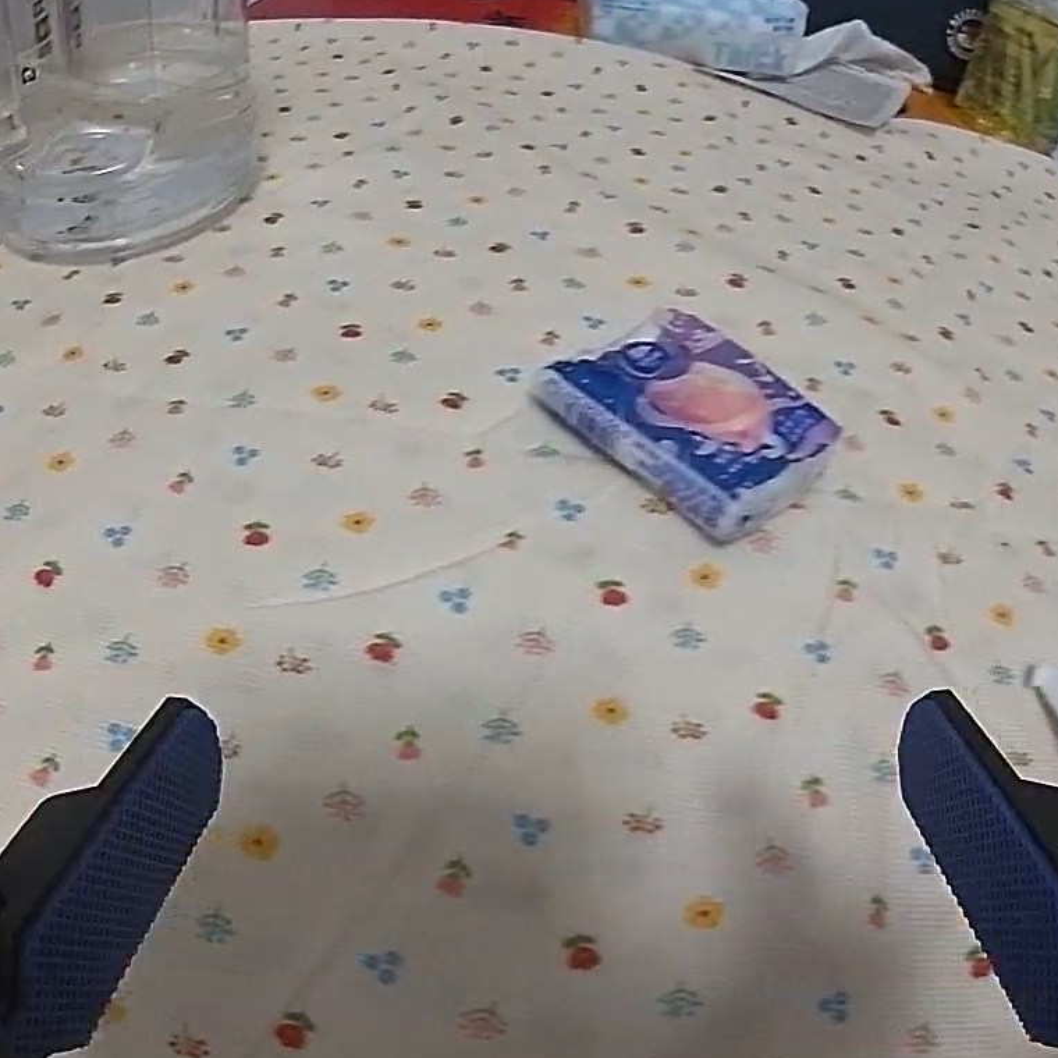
Which is it in the photo: is the tissue box at (x=698, y=418) up or down from the dotted cloth at (x=558, y=1014)?
up
Please say whether the tissue box at (x=698, y=418) is narrow enough for gripper fingers that open to 0.1 m. Answer yes or no.
yes
How does the dotted cloth at (x=558, y=1014) compare with the tissue box at (x=698, y=418) in distance from the camera? Answer closer or farther.
closer
right or left: to end up in the horizontal centre of the frame, which way does the tissue box at (x=698, y=418) move?
left
